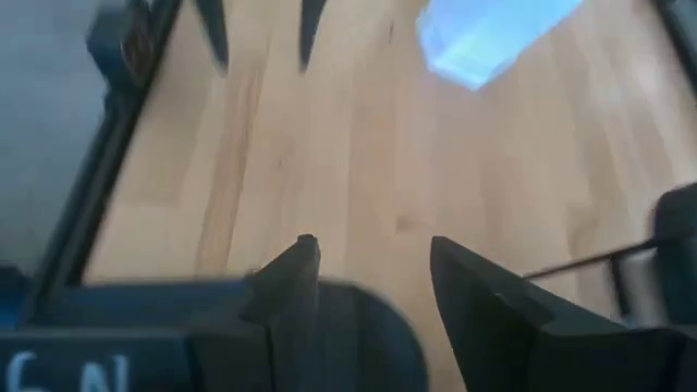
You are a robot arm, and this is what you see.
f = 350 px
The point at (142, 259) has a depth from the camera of 266 millimetres.
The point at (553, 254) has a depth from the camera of 358 millimetres.
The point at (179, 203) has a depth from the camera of 289 millimetres.
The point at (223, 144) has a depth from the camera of 319 millimetres.
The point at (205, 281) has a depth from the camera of 268 millimetres.
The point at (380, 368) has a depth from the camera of 247 millimetres.
